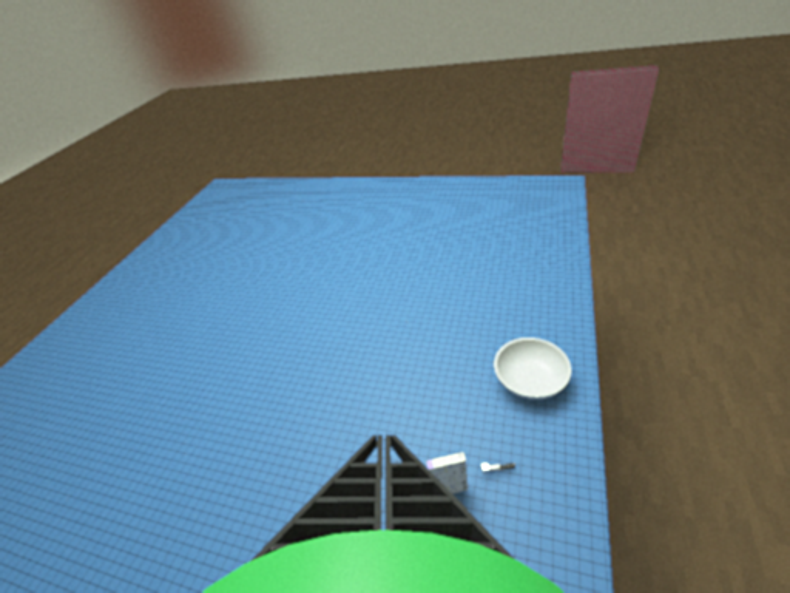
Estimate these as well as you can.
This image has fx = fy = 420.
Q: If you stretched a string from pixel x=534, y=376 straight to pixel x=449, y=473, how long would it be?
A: About 8.5 inches.
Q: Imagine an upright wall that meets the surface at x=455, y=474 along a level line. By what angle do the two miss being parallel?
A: About 0°.
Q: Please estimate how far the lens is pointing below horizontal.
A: About 42°.
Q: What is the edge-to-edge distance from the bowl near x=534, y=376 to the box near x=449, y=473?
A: About 5.2 inches.
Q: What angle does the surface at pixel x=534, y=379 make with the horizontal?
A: About 0°.
